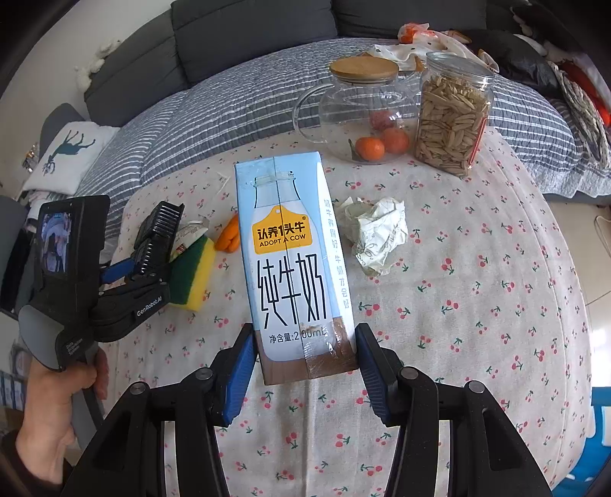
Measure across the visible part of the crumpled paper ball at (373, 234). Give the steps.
Actual span ≈ 6.1 cm
Edges: (346, 238), (408, 230)
Apparent span = √((408 − 346)² + (238 − 230)²) = 63 px
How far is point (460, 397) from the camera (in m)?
0.061
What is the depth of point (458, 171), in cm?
24.1
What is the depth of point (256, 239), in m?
0.109
